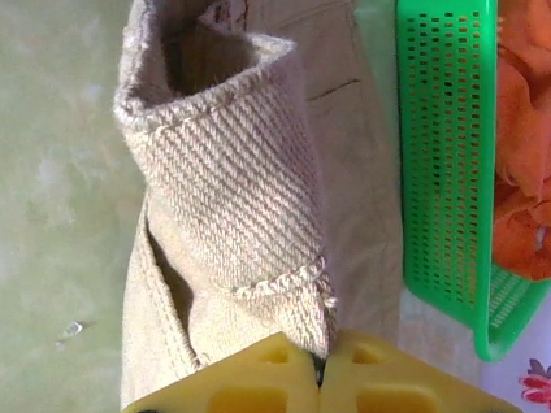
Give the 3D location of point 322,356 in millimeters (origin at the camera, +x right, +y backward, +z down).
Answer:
(7, -81, 23)

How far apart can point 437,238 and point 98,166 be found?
292 millimetres

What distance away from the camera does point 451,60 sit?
1.173 ft

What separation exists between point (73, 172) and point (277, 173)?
18.7cm

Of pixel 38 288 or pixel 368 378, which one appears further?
pixel 38 288

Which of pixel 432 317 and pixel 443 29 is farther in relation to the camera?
pixel 432 317

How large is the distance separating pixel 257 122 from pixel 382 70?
1.155ft

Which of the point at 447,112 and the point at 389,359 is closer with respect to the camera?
the point at 389,359

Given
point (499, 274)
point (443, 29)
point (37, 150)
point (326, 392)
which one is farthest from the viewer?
point (499, 274)

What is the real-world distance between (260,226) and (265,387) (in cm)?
2.3

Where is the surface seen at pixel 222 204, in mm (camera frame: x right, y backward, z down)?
(-8, -79, 0)

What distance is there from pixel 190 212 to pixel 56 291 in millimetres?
192

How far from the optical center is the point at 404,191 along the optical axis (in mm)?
447

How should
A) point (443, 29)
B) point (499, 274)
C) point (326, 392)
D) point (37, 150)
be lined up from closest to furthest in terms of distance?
point (326, 392)
point (37, 150)
point (443, 29)
point (499, 274)

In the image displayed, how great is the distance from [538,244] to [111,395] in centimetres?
47.6

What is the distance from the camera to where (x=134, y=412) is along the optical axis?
0.219 feet

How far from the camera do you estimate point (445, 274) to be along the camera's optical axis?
17.15 inches

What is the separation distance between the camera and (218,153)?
75 mm

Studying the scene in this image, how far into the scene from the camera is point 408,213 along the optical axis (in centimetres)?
45.2

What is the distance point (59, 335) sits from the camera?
0.829ft

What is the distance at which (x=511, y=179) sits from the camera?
0.40m

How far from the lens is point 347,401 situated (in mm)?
67

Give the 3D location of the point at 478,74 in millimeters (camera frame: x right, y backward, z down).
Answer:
(141, -337, -91)
